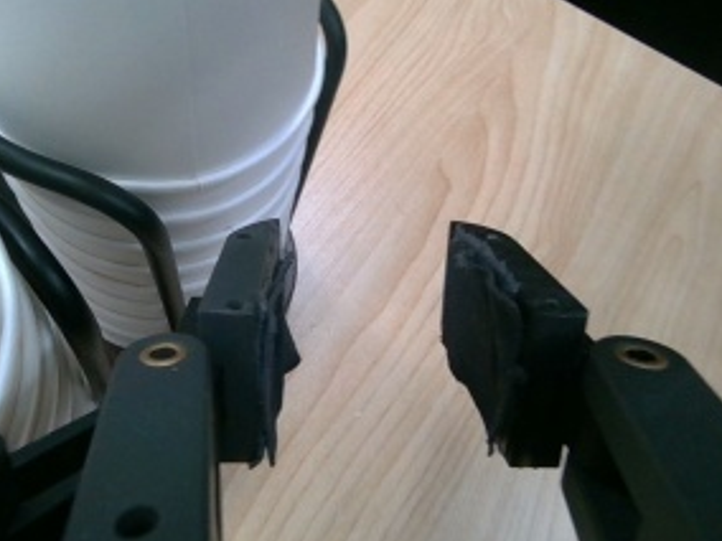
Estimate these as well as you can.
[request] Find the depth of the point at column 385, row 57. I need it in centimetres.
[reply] 33.9 cm
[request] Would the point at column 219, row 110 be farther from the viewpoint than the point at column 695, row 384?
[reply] yep
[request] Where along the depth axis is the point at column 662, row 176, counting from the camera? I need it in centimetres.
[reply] 34.5 cm
